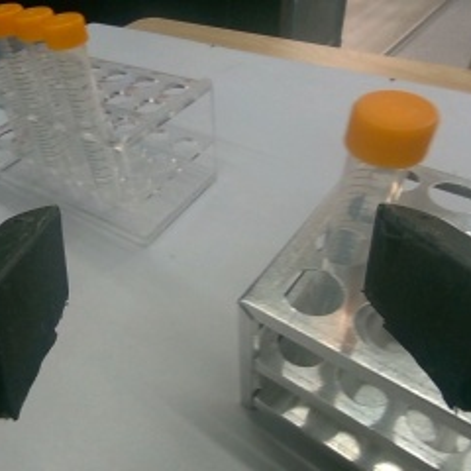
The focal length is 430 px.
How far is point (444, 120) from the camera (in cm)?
33.1
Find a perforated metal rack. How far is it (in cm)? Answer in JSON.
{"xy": [389, 417], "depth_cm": 13.4}
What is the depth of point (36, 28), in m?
0.211
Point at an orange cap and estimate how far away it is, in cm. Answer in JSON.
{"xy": [393, 122], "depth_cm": 10.3}
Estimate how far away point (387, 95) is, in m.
0.111
